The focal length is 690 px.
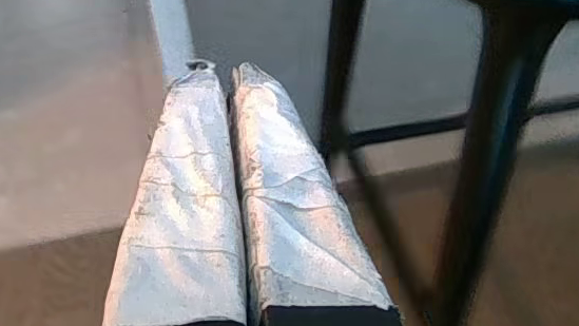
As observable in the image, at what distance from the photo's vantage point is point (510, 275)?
93.8cm

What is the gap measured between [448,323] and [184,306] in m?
0.59

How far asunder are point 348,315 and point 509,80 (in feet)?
1.39

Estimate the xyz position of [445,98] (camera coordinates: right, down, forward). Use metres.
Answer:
(0.249, -0.108, 1.190)

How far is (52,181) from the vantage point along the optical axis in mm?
1083

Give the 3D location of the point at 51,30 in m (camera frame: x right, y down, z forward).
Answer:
(-0.517, -0.288, 1.417)

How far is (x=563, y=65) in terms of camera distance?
123.9 cm

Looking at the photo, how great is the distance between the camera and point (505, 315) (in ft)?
2.94

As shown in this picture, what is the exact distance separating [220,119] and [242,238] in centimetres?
2.7

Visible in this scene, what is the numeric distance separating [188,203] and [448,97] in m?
1.13

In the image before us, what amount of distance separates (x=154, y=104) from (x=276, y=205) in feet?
3.78

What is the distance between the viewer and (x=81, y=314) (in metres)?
0.90

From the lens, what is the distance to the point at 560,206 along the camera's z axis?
3.343 ft

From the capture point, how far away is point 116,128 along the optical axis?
117.4cm

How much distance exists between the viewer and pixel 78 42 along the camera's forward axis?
1.38 meters

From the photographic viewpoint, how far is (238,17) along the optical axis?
1.40 metres

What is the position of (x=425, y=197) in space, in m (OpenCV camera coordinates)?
(0.187, 0.048, 1.035)
